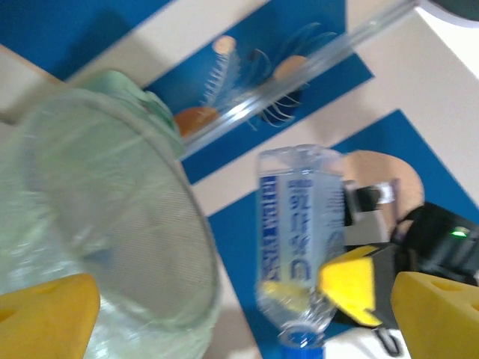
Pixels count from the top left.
From the fingertips, how far forward (along the gripper axis) is the blue-capped bottle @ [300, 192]?
Approx. 11.3 centimetres.
How far to the left or right of where the gripper is pointing is the blue-capped bottle?
Right by 4.0 centimetres.
